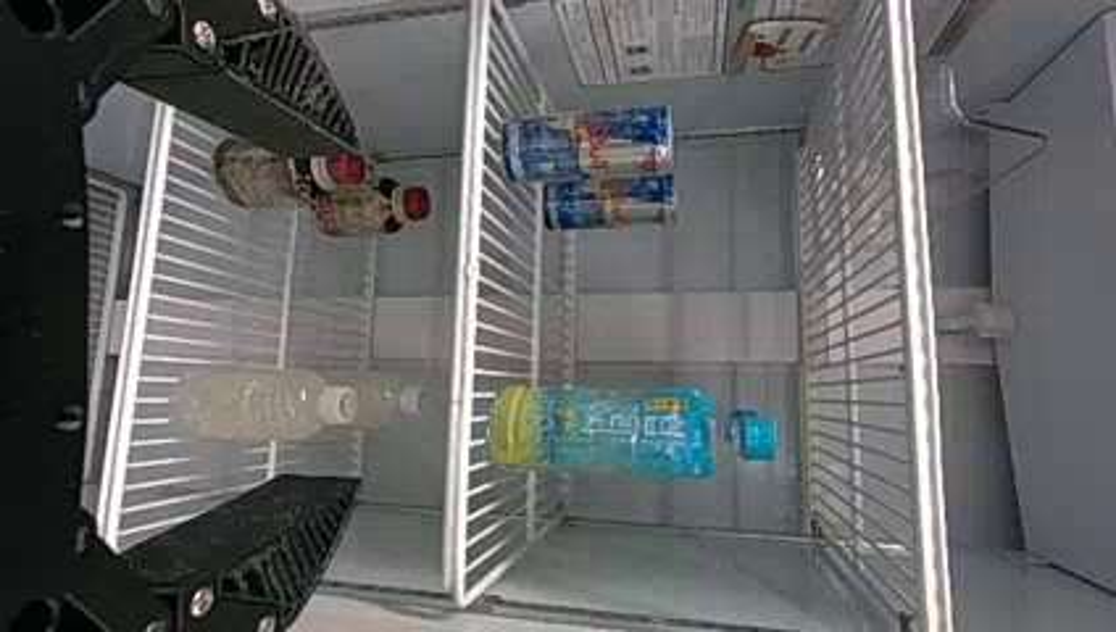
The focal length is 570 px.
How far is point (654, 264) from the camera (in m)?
0.725
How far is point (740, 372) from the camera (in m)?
0.681
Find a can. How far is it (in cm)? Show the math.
Location: (606, 143)
Edge pixels: (503, 150), (671, 139)
Apparent size = √((671 - 503)² + (150 - 139)²) = 168 px
Real size ≈ 12.9 cm
Depth = focal length × real size / apparent size = 570 × 12.9 / 168 = 43.8 cm
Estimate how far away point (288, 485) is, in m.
0.180
